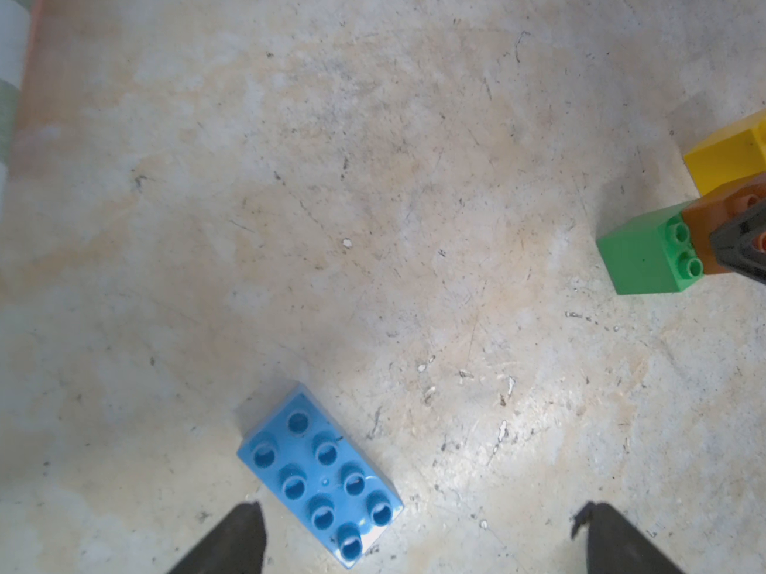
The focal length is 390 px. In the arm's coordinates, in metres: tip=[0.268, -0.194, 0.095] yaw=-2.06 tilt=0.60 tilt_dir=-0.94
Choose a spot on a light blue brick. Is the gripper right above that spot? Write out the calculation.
Light blue brick: pixel (320, 479)
Going straight down, the gripper lands at: (356, 423)
Gap right in the image: about -0.017 m
Gap up in the image: about -0.015 m
Image right, in the arm's axes = (cos(yaw), sin(yaw)) = (cos(-2.06), sin(-2.06)) = (-0.470, -0.883)
Image up, in the arm's axes = (-sin(yaw), cos(yaw)) = (0.883, -0.470)
Move = gap right * image right + gap up * image up = -0.017 * (-0.470, -0.883) + (-0.015) * (0.883, -0.470) = (-0.005, 0.022) m
Target = tip + move = (0.268, -0.194) + (-0.005, 0.022) = (0.263, -0.172) m
Length of the move = sqrt((-0.005)^2 + 0.022^2) = 0.023 m
Lined up (within 0.02 m)? 0.023 >= 0.02, so no
